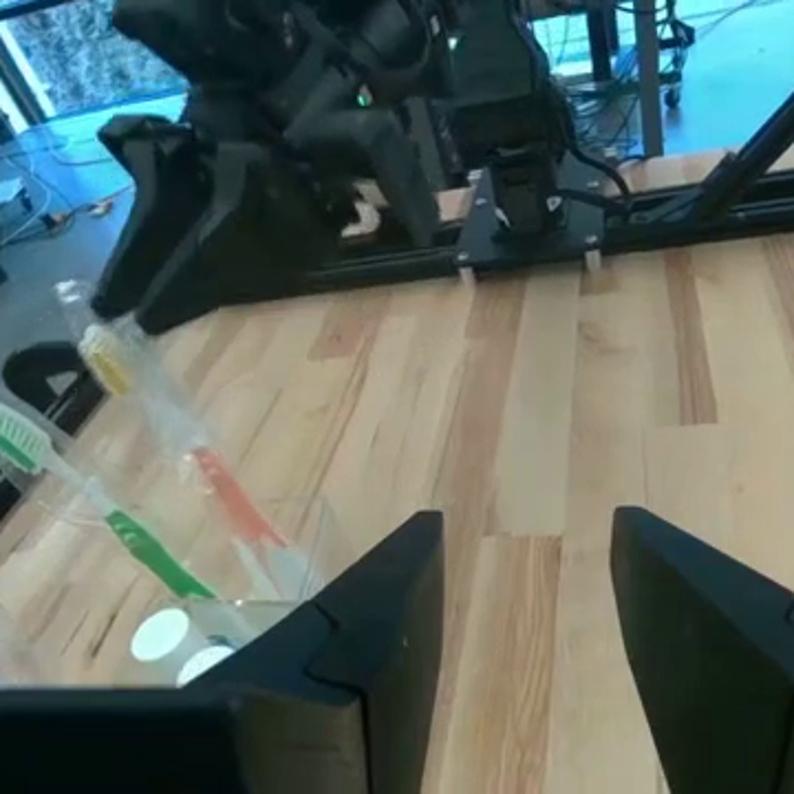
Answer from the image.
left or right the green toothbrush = left
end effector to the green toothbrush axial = 13.1 centimetres
